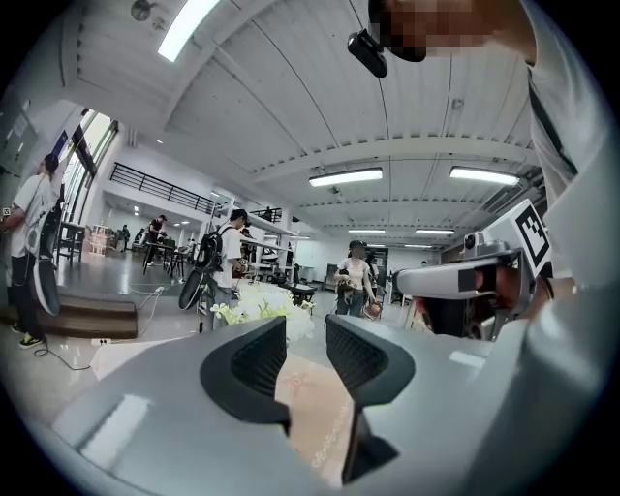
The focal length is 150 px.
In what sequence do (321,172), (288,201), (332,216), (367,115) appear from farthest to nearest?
(332,216)
(288,201)
(321,172)
(367,115)

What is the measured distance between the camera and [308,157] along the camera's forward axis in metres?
2.182

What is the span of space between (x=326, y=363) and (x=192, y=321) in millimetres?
2039

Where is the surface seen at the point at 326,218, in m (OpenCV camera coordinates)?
(0.642, -0.852, 4.519)

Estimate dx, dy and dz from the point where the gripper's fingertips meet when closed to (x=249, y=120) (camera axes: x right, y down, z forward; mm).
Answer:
(-786, -1764, 1454)

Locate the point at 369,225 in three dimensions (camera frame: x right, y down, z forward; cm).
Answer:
(205.2, -66.1, 451.8)

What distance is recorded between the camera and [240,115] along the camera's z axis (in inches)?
57.78

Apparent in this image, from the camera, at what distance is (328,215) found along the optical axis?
4508 millimetres

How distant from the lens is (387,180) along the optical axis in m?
2.511

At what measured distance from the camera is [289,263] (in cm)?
376.9

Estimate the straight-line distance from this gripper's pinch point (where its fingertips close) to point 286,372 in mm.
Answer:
458

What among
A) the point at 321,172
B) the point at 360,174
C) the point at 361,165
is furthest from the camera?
the point at 321,172

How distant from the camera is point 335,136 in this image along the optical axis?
5.712 feet

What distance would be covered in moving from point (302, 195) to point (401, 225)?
3475 millimetres

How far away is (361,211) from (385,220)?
1.027 metres

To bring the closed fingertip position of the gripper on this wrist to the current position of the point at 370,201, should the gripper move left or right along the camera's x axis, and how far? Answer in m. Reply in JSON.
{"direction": "right", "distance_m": 1.627}

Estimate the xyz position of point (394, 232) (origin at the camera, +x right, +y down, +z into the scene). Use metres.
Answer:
(2.981, -0.456, 4.496)

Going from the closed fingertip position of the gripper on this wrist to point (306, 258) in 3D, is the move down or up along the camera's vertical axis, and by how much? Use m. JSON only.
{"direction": "down", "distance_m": 0.373}

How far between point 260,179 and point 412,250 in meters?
5.383

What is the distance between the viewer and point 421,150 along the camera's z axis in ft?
4.623

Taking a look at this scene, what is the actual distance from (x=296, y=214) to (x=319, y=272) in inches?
79.13

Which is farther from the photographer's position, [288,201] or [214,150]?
[288,201]

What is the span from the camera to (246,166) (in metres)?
2.651

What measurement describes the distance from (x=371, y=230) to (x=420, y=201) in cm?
174.9

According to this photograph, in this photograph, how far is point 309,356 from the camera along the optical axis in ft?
5.584

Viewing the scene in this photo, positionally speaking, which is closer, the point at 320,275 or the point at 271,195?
the point at 271,195

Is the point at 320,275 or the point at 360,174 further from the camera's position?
the point at 320,275
